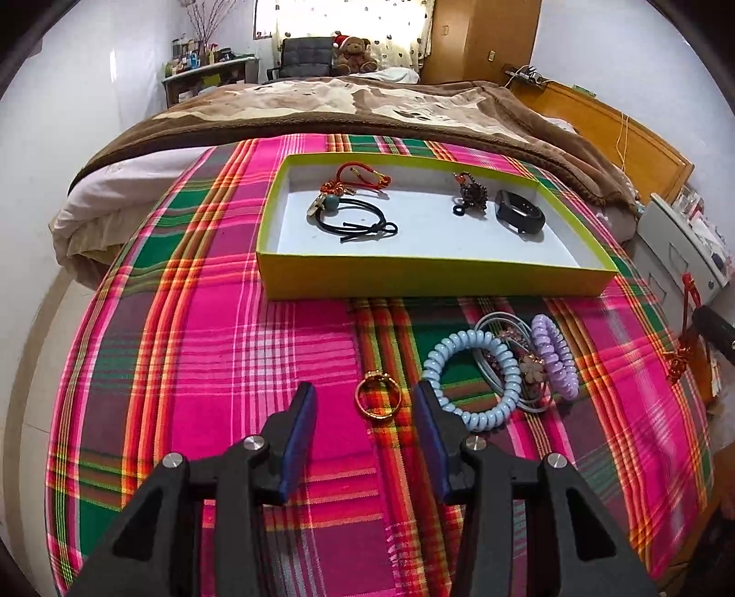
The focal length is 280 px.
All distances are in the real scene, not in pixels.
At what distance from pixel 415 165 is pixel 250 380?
23.3cm

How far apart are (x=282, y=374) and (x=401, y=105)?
3.593ft

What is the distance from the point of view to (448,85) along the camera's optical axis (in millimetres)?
1329

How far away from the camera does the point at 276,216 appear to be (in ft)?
0.596

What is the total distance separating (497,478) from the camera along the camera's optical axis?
0.060 m

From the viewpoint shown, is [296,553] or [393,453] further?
[393,453]

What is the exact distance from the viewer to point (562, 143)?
71.4 centimetres

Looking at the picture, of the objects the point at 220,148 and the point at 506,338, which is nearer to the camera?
the point at 506,338

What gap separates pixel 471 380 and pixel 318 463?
0.086 m

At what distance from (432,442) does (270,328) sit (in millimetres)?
100

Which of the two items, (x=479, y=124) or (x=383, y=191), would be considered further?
(x=479, y=124)

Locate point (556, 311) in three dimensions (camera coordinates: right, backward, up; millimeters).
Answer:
(142, -173, 3)

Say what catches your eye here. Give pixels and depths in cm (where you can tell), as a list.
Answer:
- yellow-rimmed tray (440, 280): 15.4 cm
- plaid cloth (193, 348): 13.1 cm
- purple coil tie (554, 356)
- gold ring (377, 401)
- pale blue coil tie (473, 378)

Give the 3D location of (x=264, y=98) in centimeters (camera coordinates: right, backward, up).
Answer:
(-35.2, -74.5, 78.3)

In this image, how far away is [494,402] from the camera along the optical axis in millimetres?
130

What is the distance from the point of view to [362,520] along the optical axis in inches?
3.64

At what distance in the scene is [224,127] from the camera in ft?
1.346

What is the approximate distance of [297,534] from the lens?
0.086 meters
